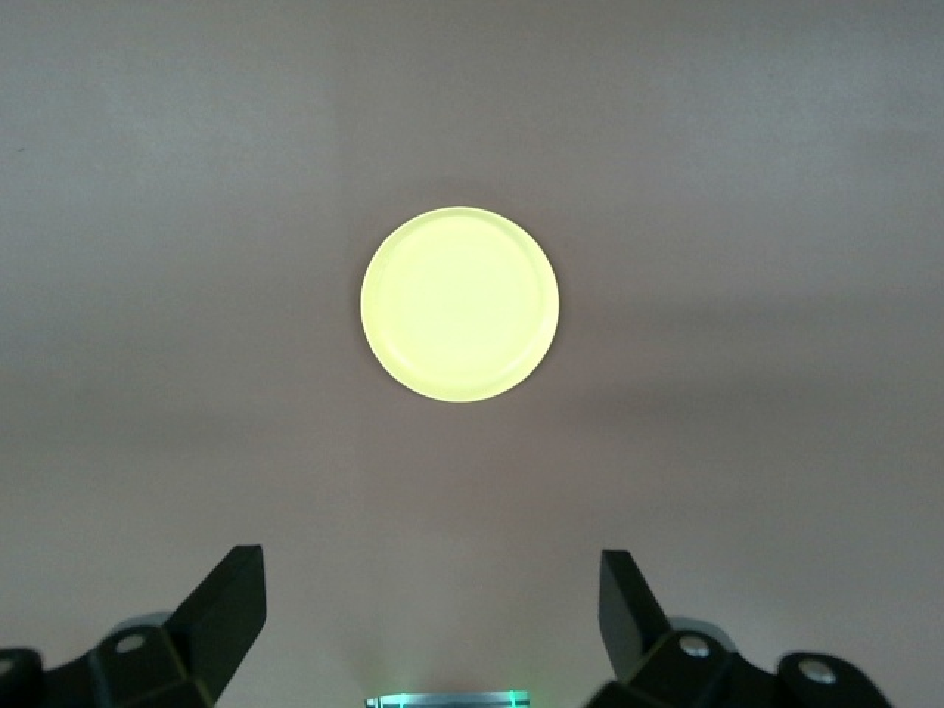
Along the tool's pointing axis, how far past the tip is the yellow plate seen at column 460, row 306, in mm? 396
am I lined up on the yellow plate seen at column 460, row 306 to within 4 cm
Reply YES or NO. NO
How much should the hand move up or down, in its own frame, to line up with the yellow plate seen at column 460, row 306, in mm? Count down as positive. -63
